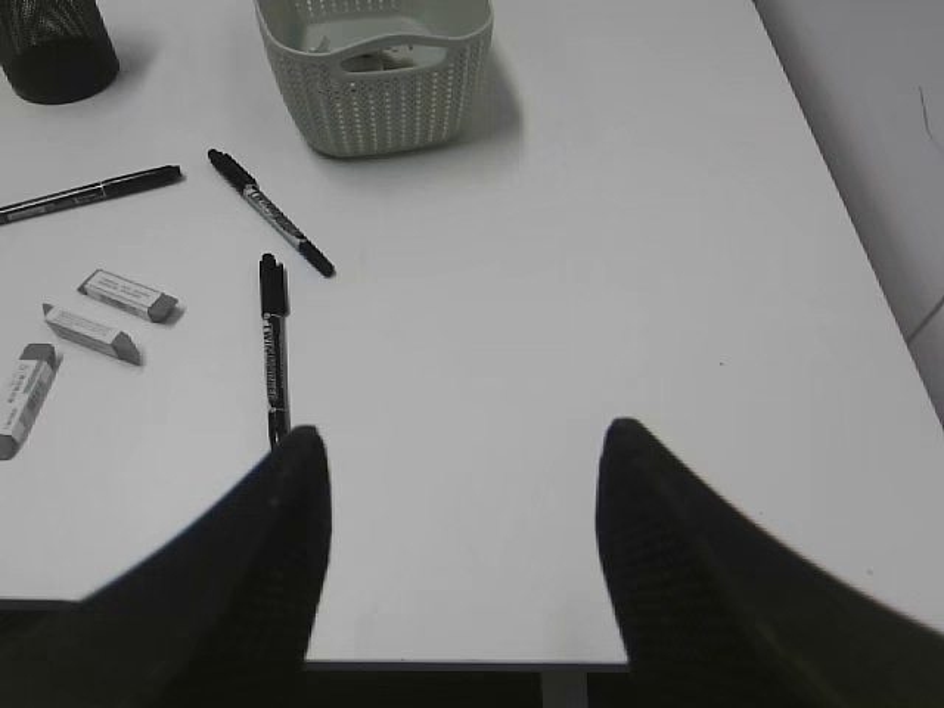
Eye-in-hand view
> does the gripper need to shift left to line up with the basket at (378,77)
Yes
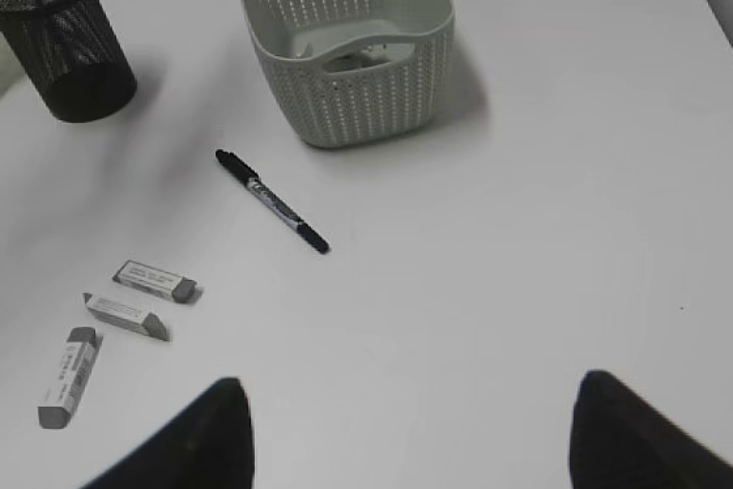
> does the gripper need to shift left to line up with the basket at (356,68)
Yes
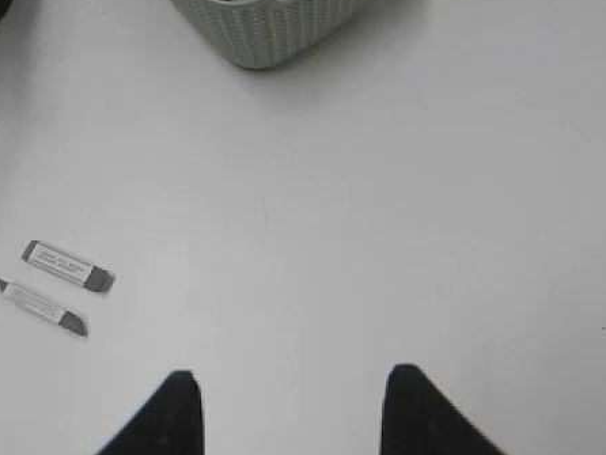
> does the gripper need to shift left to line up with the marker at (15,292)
Yes
